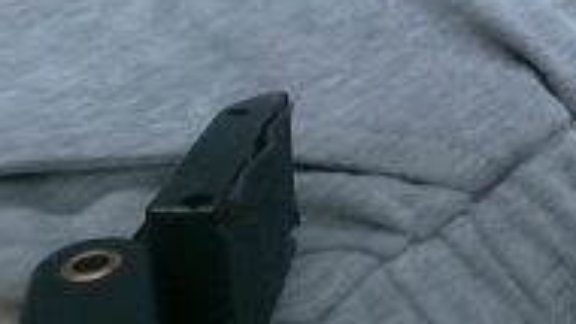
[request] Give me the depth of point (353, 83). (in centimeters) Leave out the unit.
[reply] 11.1
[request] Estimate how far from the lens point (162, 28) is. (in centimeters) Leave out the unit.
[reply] 11.8
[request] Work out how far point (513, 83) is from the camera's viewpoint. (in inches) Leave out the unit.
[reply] 4.5
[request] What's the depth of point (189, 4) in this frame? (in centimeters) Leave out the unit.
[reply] 12.2
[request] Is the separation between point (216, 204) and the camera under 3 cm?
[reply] No
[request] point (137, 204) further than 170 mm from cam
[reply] No
